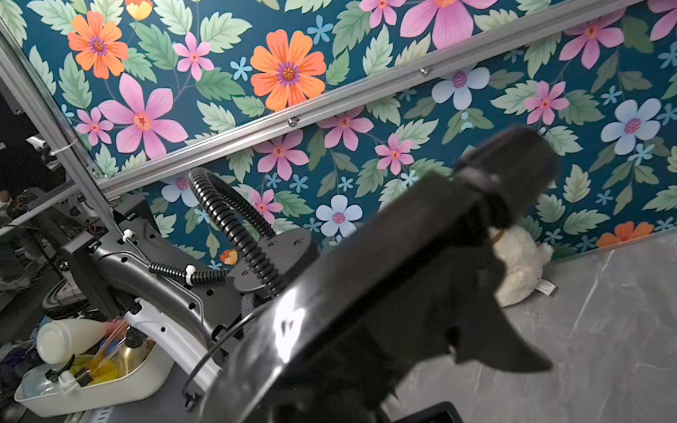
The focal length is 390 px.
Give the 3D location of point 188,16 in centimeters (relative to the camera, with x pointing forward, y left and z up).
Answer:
(56.5, 22.2, 26.4)

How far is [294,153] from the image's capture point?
66.9 centimetres

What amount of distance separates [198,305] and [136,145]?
0.412 meters

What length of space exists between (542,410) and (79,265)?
23.59 inches

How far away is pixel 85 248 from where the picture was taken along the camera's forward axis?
38.2 centimetres

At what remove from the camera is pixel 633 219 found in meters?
0.751

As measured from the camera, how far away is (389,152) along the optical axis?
67.5 centimetres

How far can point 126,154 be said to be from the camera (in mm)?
650

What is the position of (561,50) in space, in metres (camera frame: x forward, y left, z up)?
(0.615, -0.323, 0.218)

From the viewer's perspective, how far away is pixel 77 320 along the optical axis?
0.818 meters

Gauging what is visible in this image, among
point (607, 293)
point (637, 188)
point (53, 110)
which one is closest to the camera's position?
point (53, 110)

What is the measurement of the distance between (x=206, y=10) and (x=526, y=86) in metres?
0.494

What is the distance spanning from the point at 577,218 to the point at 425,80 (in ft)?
1.288

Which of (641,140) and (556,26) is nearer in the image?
(556,26)

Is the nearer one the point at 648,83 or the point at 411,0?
the point at 411,0

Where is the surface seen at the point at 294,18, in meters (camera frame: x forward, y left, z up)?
(0.575, 0.067, 0.259)

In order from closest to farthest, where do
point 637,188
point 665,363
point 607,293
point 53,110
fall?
point 665,363, point 53,110, point 607,293, point 637,188

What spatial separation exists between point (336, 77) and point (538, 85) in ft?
1.015

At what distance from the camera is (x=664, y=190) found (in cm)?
72.5

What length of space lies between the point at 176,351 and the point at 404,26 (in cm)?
51.7

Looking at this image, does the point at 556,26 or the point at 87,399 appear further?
the point at 87,399

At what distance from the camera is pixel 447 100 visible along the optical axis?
64.1 centimetres

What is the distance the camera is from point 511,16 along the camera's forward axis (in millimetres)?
588
